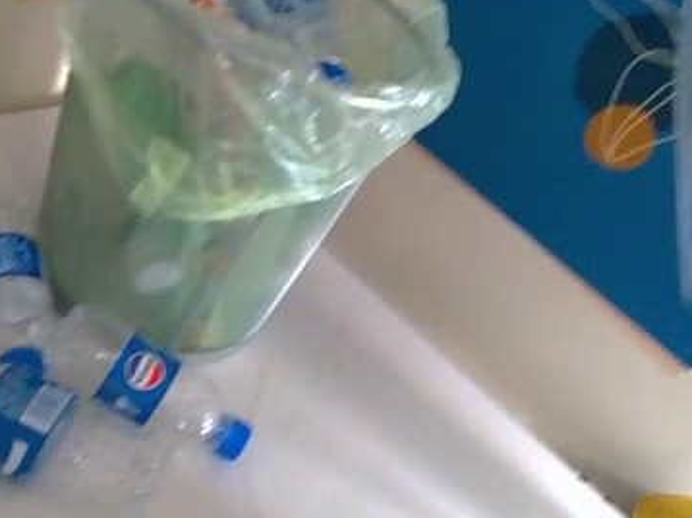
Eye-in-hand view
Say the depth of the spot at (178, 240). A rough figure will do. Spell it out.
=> Fifty-one centimetres
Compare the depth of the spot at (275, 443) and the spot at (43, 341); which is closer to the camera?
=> The spot at (43, 341)
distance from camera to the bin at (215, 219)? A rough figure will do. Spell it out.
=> Forty-nine centimetres
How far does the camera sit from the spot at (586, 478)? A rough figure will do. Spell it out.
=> Eighty-three centimetres
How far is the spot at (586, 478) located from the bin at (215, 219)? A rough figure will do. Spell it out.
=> Fifty-four centimetres
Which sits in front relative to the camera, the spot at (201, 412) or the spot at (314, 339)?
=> The spot at (201, 412)
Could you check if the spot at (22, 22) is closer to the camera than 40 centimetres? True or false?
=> False
